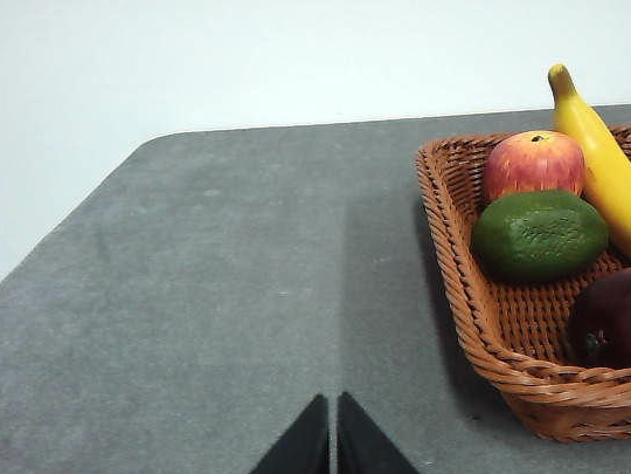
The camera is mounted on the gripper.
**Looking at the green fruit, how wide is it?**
About 5 cm

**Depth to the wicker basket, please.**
About 31 cm

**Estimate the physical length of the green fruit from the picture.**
About 8 cm

